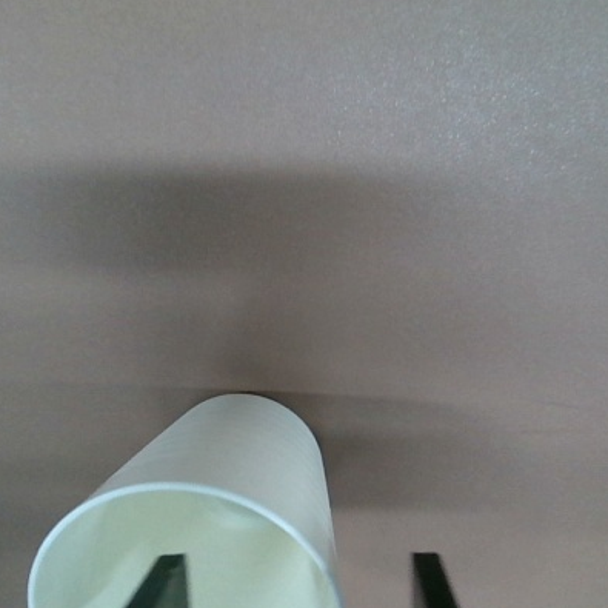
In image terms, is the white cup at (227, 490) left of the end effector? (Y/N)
Y

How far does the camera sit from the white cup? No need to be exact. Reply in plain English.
I'd estimate 5 inches.

